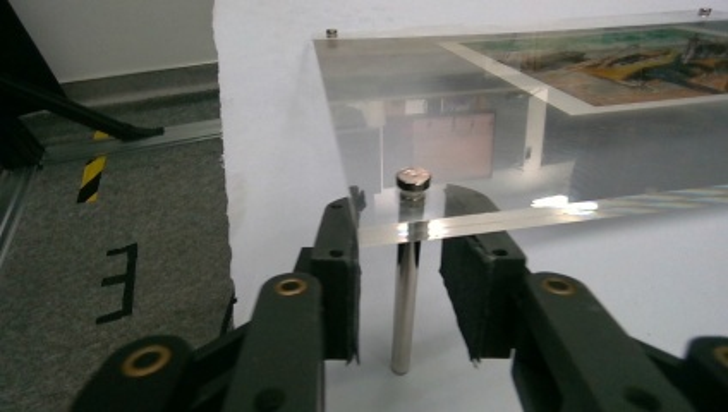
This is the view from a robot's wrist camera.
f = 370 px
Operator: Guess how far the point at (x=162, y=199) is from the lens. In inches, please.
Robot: 41.5
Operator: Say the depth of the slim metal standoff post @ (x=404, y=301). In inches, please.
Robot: 4.1
